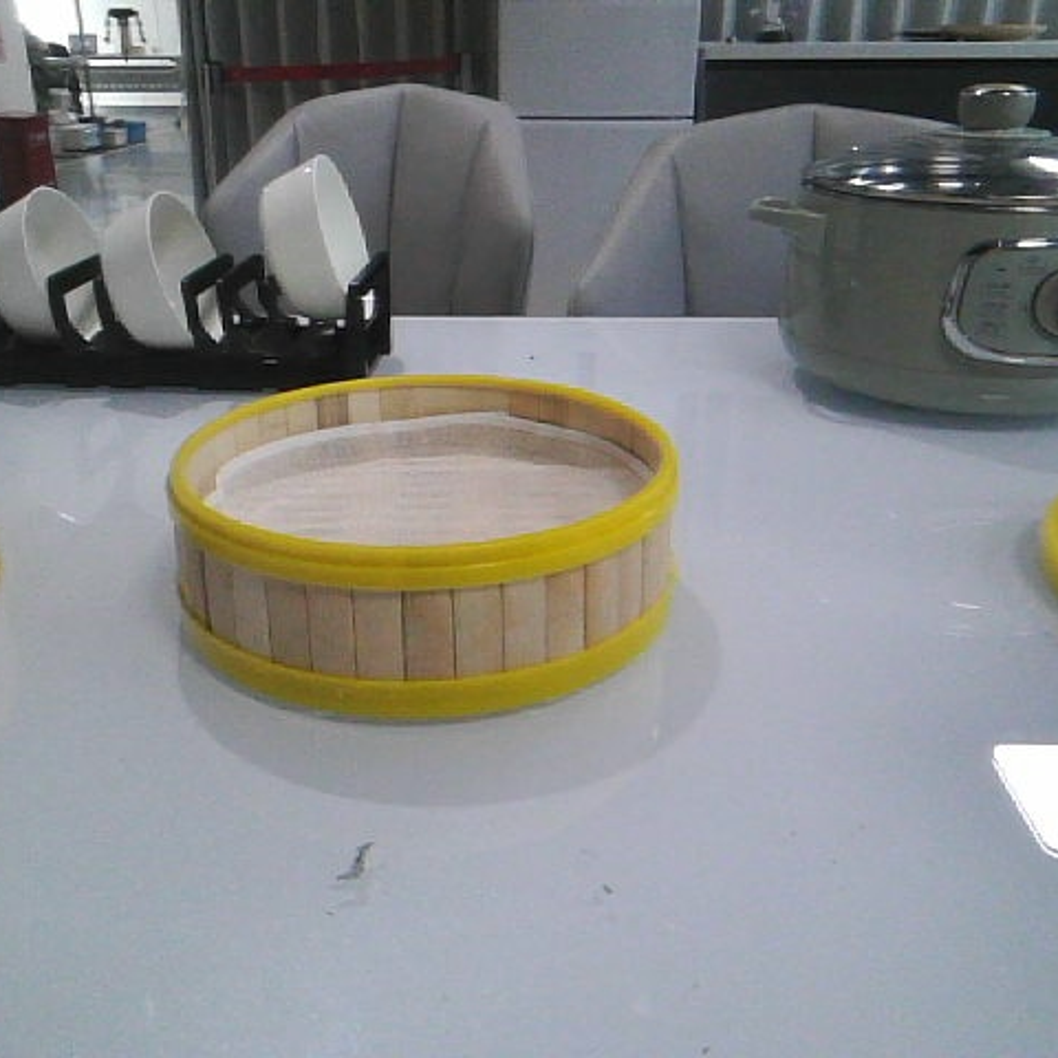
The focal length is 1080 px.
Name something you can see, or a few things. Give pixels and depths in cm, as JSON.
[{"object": "grey electric cooking pot", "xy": [988, 311], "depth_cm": 63.6}, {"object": "glass pot lid", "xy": [997, 153], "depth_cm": 69.8}]
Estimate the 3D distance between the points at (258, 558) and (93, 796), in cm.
9.8
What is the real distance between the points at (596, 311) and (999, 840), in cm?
74.4
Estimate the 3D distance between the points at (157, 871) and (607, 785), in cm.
14.9
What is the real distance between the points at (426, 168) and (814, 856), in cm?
137.2
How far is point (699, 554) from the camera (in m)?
0.535
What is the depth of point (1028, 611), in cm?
47.9
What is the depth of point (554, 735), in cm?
40.0
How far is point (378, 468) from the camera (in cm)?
55.8
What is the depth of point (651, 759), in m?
0.385
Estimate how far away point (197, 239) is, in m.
0.825
